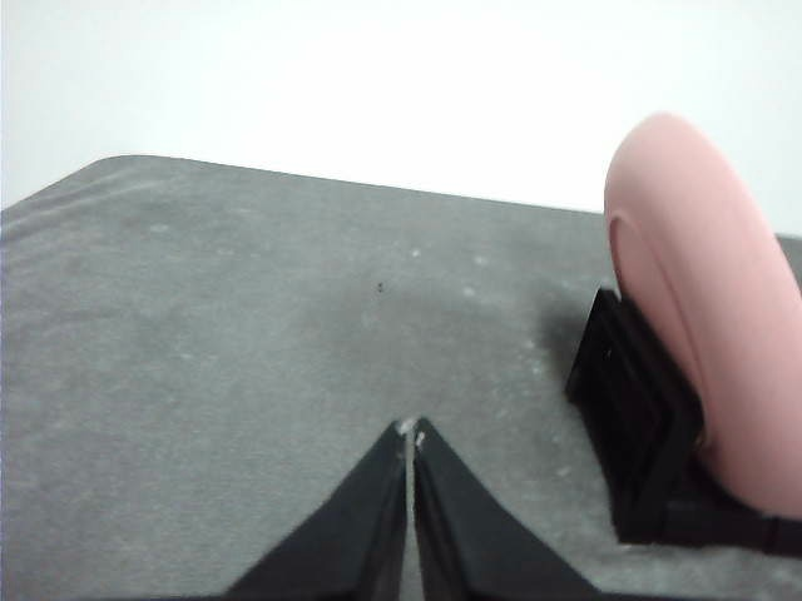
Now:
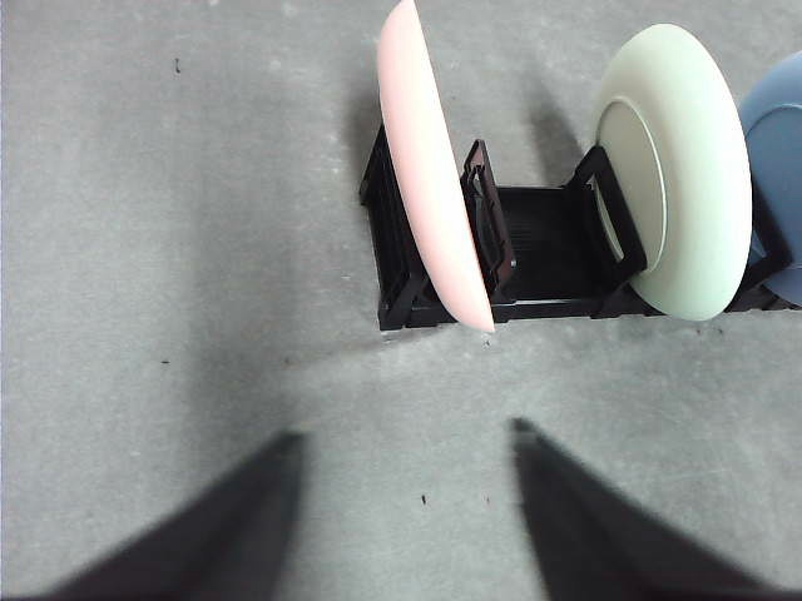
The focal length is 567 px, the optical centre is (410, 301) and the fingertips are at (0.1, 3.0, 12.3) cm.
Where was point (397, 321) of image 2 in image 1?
[645, 526]
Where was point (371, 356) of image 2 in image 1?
[614, 572]
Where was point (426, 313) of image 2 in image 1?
[690, 517]
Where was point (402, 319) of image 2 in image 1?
[653, 525]
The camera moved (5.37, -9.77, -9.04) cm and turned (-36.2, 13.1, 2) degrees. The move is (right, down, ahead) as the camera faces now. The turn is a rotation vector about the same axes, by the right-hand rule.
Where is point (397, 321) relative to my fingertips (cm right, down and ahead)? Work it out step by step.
In image 1: (645, 526)
Lens distortion: small
With the camera's turn undone = (645, 526) rotated by (36.2, -13.1, -2) degrees = (496, 145)
Parallax in y = 145 − 321 = -176 px
Pixels from centre = 145 − 301 = -156 px
Depth = (focal length × move down − pixels from centre × move ahead) / parallax = (567 × (-9.77) − (-156) × (-9.04)) / (-176) = (-5539.59 − 1410.24) / (-176) = -6949.83 / (-176) = 39.5 cm
Right of the camera = (x − centre x) × depth / focal length = (397 − 410) × 39.5 / 567 = -0.9 cm
Down from the camera = (y − centre y) × depth / focal length = (321 − 301) × 39.5 / 567 = 1.4 cm
From the fingertips = (right, down, depth) − fingertips = (-0.9, 1.4, 39.5) − (0.1, 3.0, 12.3) = (-1.0, -1.6, 27.2) cm
Between the fingers? no
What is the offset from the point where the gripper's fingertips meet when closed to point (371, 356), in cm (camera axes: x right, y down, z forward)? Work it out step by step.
In image 1: (614, 572)
Lens distortion: small
With the camera's turn undone = (614, 572) rotated by (36.2, -13.1, -2) degrees = (465, 185)
Parallax in y = 185 − 356 = -171 px
Pixels from centre = 185 − 301 = -116 px
Depth = (focal length × move down − pixels from centre × move ahead) / parallax = (567 × (-9.77) − (-116) × (-9.04)) / (-171) = (-5539.59 − 1048.64) / (-171) = -6588.23 / (-171) = 38.5 cm
Right of the camera = (x − centre x) × depth / focal length = (371 − 410) × 38.5 / 567 = -2.6 cm
Down from the camera = (y − centre y) × depth / focal length = (356 − 301) × 38.5 / 567 = 3.7 cm
From the fingertips = (right, down, depth) − fingertips = (-2.6, 3.7, 38.5) − (0.1, 3.0, 12.3) = (-2.7, 0.7, 26.2) cm
Between the fingers? no
